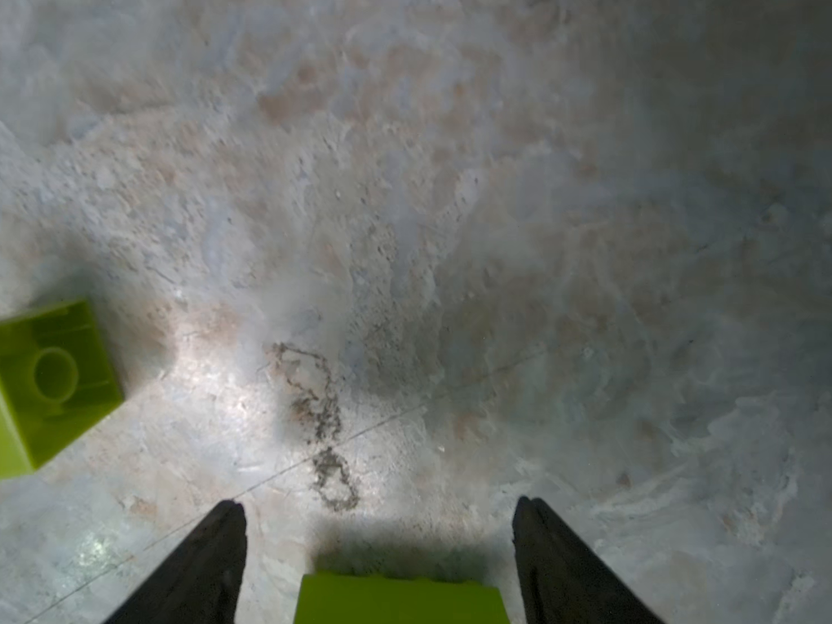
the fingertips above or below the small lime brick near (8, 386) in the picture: below
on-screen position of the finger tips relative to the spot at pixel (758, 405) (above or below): below
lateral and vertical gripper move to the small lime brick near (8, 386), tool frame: left 8.5 cm, up 3.3 cm
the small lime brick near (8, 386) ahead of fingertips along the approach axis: 0.7 cm
